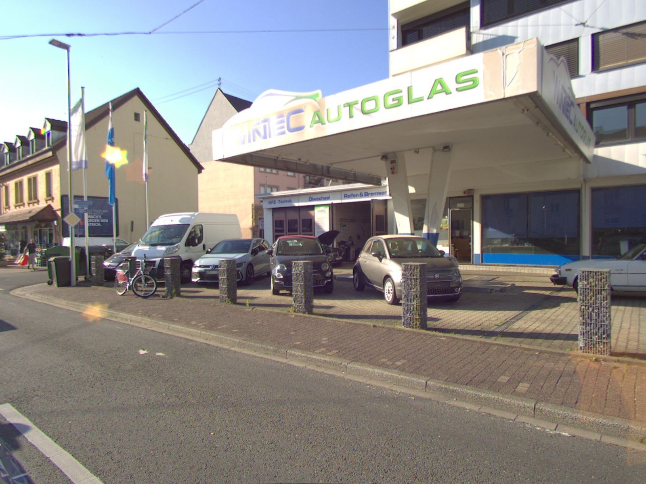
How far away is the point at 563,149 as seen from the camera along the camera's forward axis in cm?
1238

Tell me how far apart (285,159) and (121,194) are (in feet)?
73.4

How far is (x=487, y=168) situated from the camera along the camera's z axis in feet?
51.9

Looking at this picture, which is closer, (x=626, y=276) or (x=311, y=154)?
(x=626, y=276)

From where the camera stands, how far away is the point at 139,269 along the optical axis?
35.3 ft

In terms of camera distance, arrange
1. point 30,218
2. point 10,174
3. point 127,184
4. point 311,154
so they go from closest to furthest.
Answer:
point 311,154 → point 30,218 → point 127,184 → point 10,174

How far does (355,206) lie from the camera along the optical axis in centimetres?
2470

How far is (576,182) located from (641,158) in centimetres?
197

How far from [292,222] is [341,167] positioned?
1275cm

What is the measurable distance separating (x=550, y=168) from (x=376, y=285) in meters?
8.94

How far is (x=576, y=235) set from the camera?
14.8 metres

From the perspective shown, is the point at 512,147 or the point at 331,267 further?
the point at 512,147

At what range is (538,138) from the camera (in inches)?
440

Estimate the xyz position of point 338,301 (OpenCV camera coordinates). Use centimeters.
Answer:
(35, 134, 936)

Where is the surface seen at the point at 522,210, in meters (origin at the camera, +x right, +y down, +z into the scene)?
(7.66, -1.18, 15.82)

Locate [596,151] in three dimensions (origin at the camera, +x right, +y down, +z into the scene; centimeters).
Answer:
(905, -290, 1373)

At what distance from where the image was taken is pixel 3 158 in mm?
36857

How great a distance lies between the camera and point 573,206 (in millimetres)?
14860

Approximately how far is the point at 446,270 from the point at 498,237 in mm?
9042

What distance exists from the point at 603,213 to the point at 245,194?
3260 cm

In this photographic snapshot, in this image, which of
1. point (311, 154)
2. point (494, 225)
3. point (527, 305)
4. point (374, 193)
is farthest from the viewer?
point (374, 193)

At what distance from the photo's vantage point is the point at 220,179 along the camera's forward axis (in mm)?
43853
